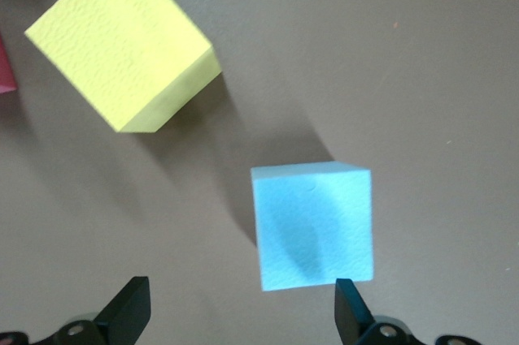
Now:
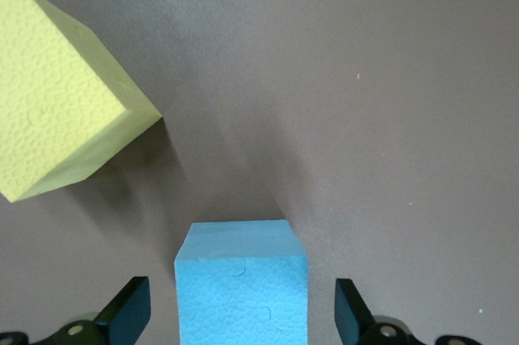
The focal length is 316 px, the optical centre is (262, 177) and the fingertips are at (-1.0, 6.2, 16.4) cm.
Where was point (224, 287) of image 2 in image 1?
[297, 201]
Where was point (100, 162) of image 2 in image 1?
[172, 112]
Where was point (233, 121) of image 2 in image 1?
[284, 73]
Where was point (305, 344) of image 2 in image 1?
[370, 252]
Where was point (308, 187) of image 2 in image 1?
[353, 131]
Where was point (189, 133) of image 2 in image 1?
[245, 85]
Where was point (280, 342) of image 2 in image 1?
[347, 251]
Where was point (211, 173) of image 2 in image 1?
[265, 122]
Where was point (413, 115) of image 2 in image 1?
[447, 59]
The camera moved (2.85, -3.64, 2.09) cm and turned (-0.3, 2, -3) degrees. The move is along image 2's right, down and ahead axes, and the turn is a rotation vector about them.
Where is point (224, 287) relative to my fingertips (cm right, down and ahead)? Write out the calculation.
In image 1: (297, 201)
Lens distortion: small
With the camera's turn undone = (297, 201) rotated by (0.3, -2, 3) degrees = (285, 201)
Shift in y = 201 - 287 = -86 px
Pixels from centre = 201 - 177 = 24 px
Depth = (focal length × move down - pixels from centre × move ahead) / shift = (316 × (-3.64) - 24 × 2.09) / (-86) = (-1150.24 - 50.16) / (-86) = -1200.4 / (-86) = 14.0 cm
Right of the camera = (x - centre x) × depth / focal length = (224 - 262) × 14.0 / 316 = -1.7 cm
Down from the camera = (y - centre y) × depth / focal length = (287 - 177) × 14.0 / 316 = 4.9 cm
From the fingertips = (right, down, depth) - fingertips = (-1.7, 4.9, 14.0) - (-1.0, 6.2, 16.4) = (-0.7, -1.3, -2.4) cm
Would the fingertips close on that exact spot? maybe
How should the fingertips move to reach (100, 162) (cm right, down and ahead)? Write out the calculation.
In image 1: (172, 112)
Lens distortion: small
With the camera's turn undone = (172, 112) rotated by (0.3, -2, 3) degrees = (163, 105)
Shift in x = 163 - 100 = 63 px
Pixels from centre = 163 - 262 = -99 px
Depth = (focal length × move right - pixels from centre × move ahead) / shift = (316 × 2.85 - (-99) × 2.09) / 63 = (900.6 - (-206.91)) / 63 = 1107.51 / 63 = 17.6 cm
Right of the camera = (x - centre x) × depth / focal length = (100 - 262) × 17.6 / 316 = -9.0 cm
Down from the camera = (y - centre y) × depth / focal length = (162 - 177) × 17.6 / 316 = -0.8 cm
From the fingertips = (right, down, depth) - fingertips = (-9.0, -0.8, 17.6) - (-1.0, 6.2, 16.4) = (-8.0, -7.0, 1.2) cm
Would the fingertips close on that exact spot? no
